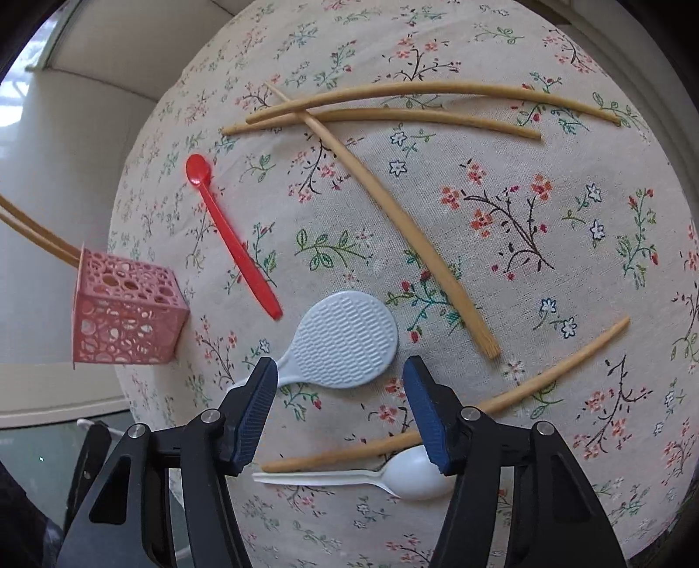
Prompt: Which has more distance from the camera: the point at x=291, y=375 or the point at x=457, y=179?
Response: the point at x=291, y=375

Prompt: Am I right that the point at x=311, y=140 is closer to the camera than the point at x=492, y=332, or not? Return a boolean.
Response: false

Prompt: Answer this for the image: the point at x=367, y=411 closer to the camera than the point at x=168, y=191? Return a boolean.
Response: true

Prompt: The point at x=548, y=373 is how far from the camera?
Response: 9.0 cm

